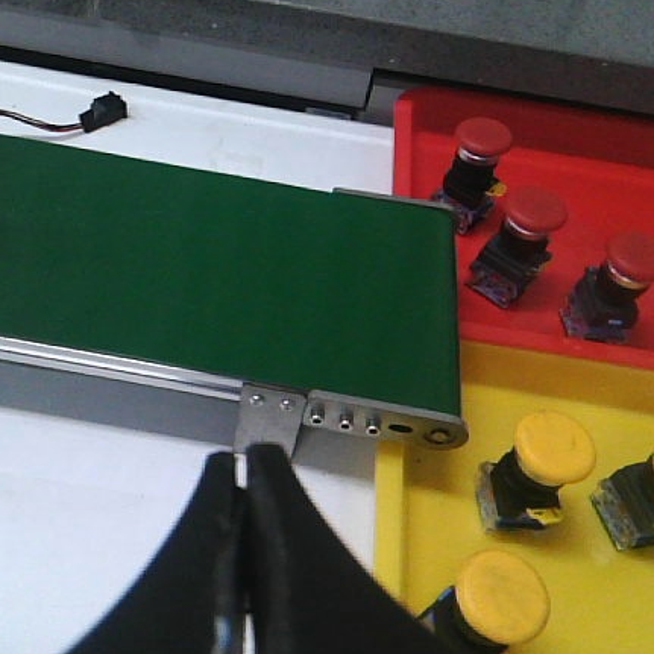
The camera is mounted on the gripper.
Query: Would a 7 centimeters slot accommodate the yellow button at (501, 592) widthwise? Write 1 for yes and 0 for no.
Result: 1
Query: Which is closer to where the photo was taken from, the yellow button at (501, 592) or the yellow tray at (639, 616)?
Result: the yellow button
